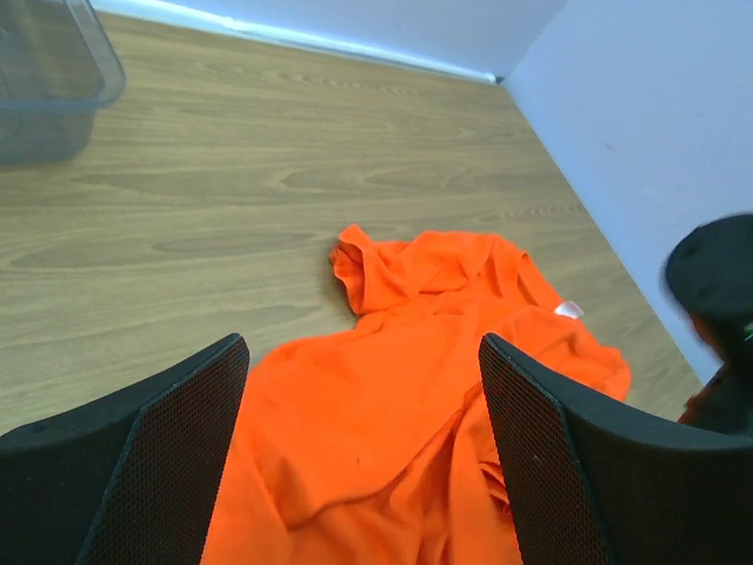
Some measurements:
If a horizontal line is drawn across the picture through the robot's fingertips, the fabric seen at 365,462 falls below it.
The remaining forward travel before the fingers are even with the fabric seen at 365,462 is 3.4 cm.
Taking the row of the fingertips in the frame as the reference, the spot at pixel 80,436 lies below it.
